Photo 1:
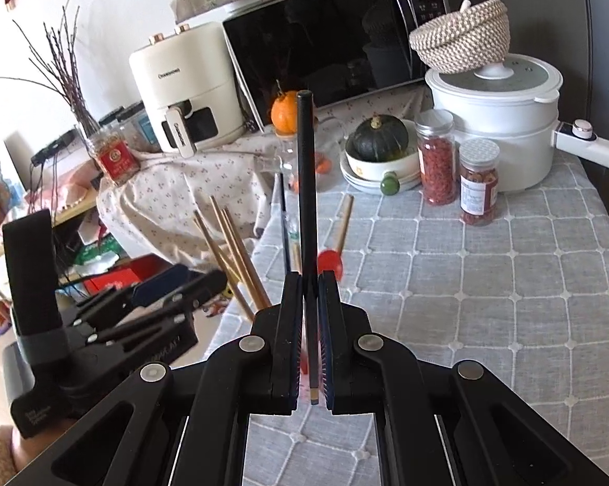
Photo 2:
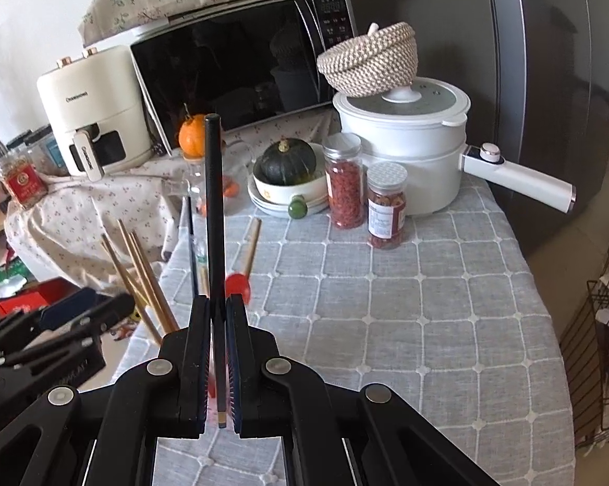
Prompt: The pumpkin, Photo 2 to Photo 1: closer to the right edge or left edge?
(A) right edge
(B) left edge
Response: (A)

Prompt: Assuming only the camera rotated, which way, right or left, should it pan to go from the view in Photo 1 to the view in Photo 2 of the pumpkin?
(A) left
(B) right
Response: (B)

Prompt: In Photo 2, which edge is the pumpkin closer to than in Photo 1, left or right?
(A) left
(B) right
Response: (A)

